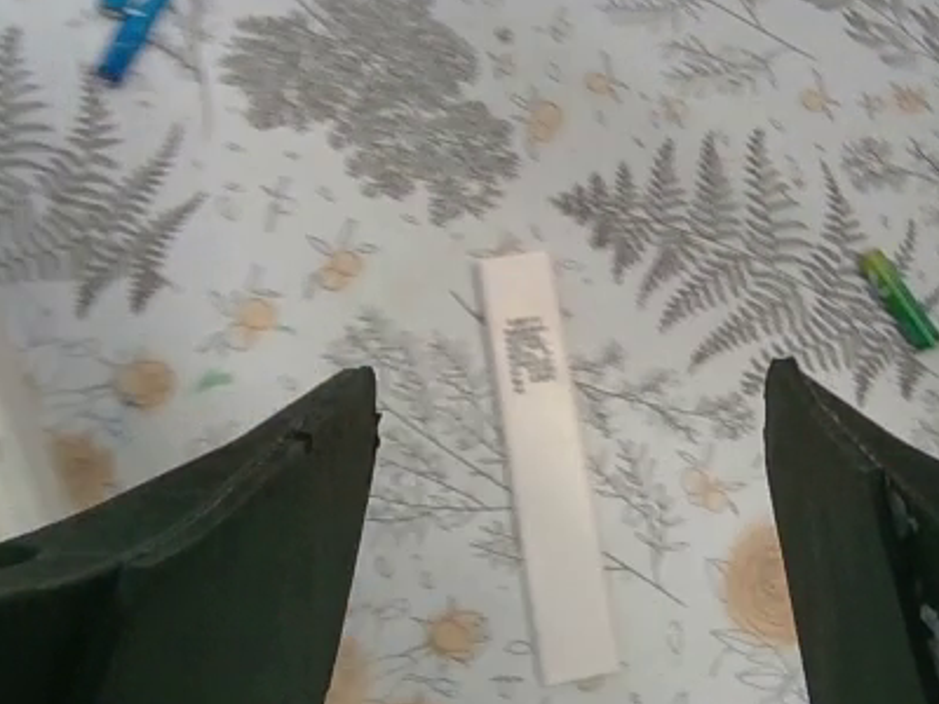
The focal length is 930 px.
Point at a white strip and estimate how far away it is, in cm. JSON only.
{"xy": [564, 587], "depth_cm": 32.2}
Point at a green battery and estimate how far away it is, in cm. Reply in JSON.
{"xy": [883, 273], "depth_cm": 35.5}
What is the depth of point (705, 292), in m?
0.353
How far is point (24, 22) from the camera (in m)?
0.342
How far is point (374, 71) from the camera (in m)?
0.355
